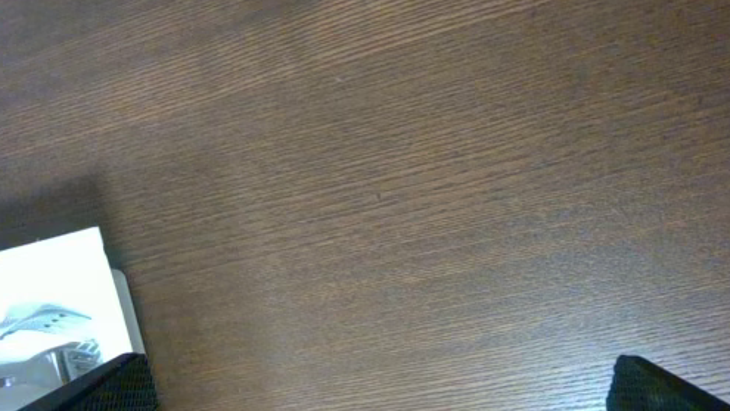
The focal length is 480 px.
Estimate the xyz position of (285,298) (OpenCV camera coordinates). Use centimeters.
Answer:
(-5.0, 5.8, 30.2)

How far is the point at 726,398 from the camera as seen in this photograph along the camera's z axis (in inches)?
10.34

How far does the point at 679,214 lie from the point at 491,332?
0.125 m

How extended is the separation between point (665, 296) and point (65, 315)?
1.218 feet

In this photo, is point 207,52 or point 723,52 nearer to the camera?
point 723,52

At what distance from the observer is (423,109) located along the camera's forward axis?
0.284 meters

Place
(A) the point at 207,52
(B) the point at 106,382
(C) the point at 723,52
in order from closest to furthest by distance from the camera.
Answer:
(B) the point at 106,382 → (C) the point at 723,52 → (A) the point at 207,52

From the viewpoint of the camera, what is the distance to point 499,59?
0.276m

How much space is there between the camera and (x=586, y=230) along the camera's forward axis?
10.68 inches

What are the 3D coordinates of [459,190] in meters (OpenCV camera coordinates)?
(0.056, -0.009, 0.282)

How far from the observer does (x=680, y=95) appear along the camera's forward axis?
0.260 meters

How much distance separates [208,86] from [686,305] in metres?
0.313

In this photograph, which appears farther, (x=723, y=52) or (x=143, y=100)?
(x=143, y=100)

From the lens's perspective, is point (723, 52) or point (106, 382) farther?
point (723, 52)

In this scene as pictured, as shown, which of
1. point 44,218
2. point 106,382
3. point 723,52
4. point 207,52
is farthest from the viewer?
point 44,218

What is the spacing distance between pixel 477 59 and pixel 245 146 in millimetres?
151

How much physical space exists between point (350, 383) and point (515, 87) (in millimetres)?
205

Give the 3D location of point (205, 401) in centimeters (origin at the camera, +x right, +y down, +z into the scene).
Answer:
(-10.4, 12.8, 31.4)

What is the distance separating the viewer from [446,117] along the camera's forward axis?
0.282m

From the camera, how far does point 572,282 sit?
0.898ft

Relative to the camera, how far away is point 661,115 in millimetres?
262

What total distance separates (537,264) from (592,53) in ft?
0.408

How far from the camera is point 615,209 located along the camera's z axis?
0.880 ft
